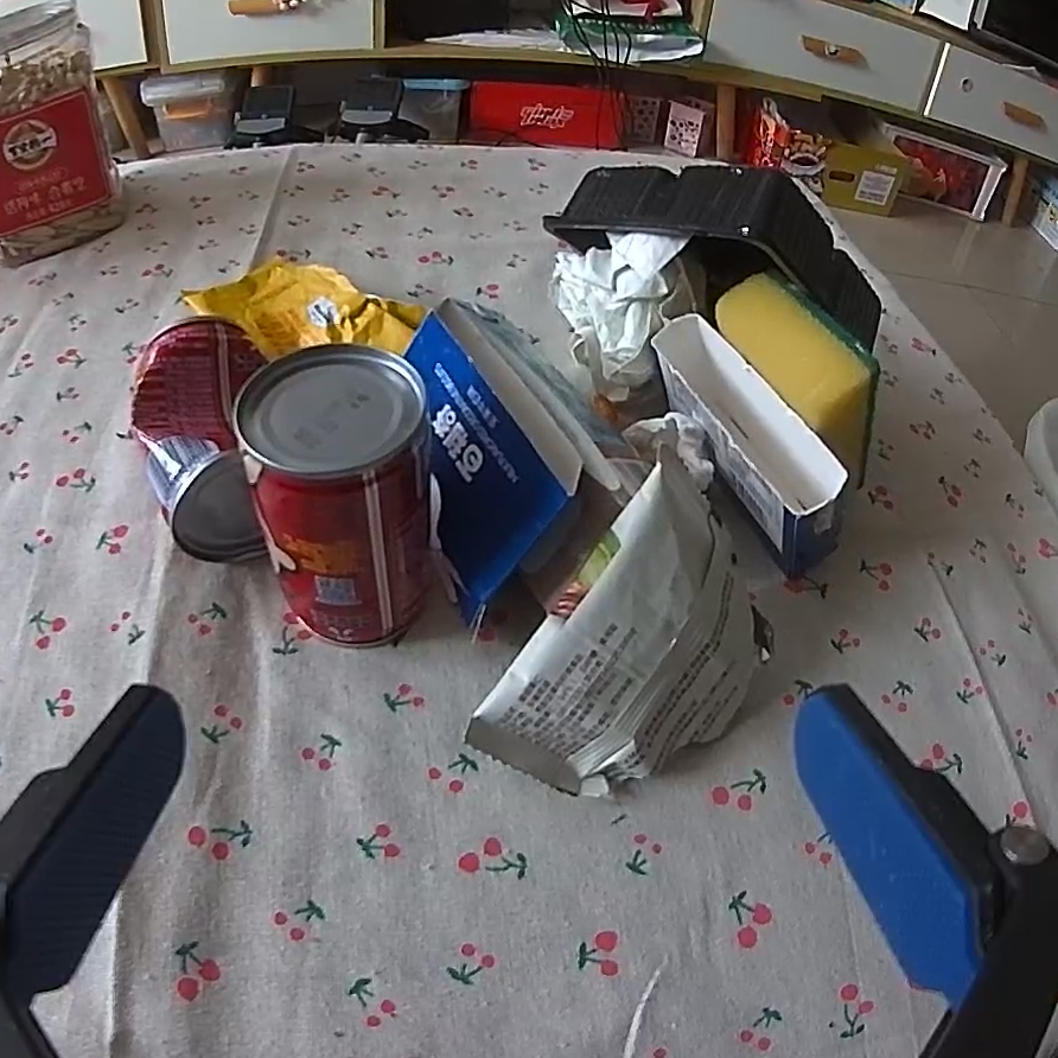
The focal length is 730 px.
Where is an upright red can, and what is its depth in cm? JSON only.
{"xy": [346, 514], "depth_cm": 18.2}
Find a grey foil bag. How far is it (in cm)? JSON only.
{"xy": [637, 656], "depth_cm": 19.7}
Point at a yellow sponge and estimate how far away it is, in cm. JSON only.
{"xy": [797, 354], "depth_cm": 22.3}
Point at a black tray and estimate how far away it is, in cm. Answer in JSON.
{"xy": [708, 217], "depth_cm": 22.2}
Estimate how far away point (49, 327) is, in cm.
33.1
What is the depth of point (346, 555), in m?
0.194
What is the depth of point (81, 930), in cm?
6.7
